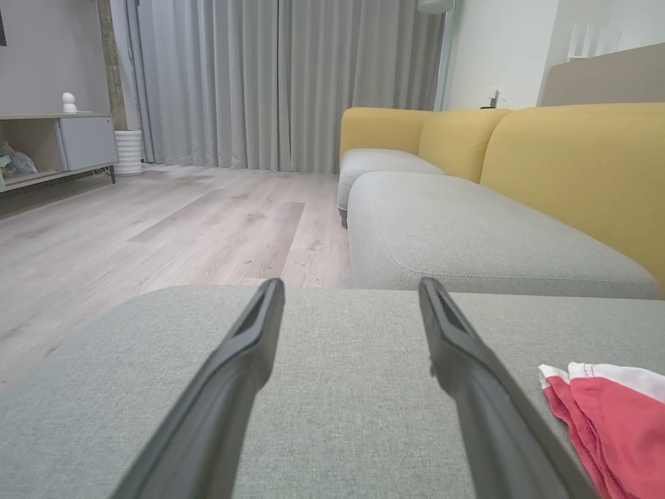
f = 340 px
How far away from the viewer does pixel <324, 457> sit? [m] Answer in JSON.
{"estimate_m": 0.20}
Which is at less depth: pixel <277, 166> or pixel <510, 150>? Answer in JSON.
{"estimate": "pixel <510, 150>"}
So how far is pixel <324, 457> from pixel <444, 312>? [m] Answer in JSON.
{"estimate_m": 0.16}
Is pixel <101, 79> less than 7 m away from where the picture was taken? Answer in JSON.
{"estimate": true}
Let me check the distance from pixel <403, 216> to pixel <101, 79>. [m] Answer in JSON.
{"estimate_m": 3.18}
Guess how far pixel <444, 312> is from the lens. [m] Answer in JSON.
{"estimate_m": 0.09}
How far from the camera would you say pixel <115, 67> is? [m] Answer in JSON.
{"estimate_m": 2.74}
